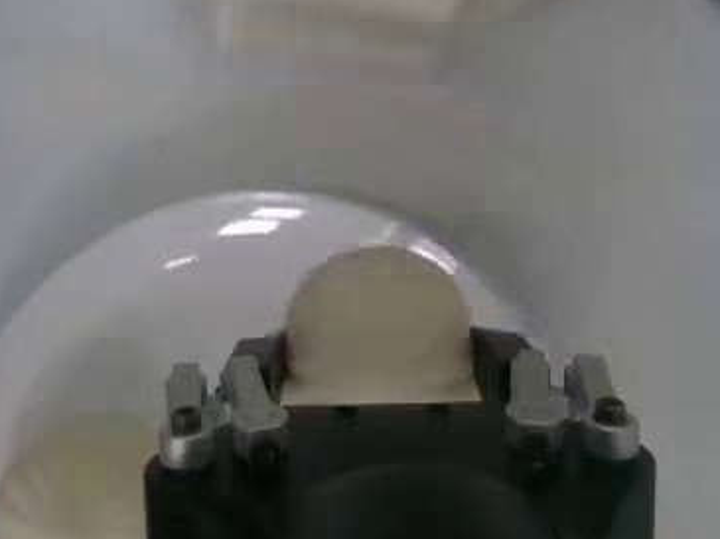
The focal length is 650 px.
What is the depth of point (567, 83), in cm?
37.9
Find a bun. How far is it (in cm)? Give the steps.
Location: (377, 320)
Endpoints: (285, 326), (468, 323)
Span in pixels = √((468 - 285)² + (326 - 323)²) = 183 px
Physical span ≈ 6.6 cm
Depth = focal length · physical span / span in pixels = 650 · 6.6 / 183 = 23.4 cm
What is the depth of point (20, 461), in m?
0.316
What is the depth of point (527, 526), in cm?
12.7
